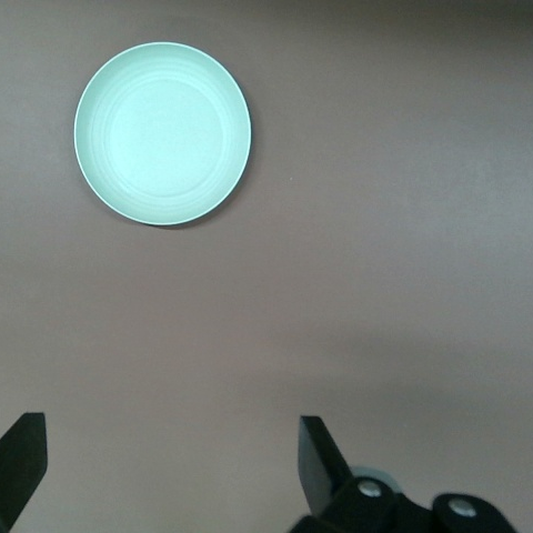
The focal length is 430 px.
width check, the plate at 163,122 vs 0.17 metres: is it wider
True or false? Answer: true
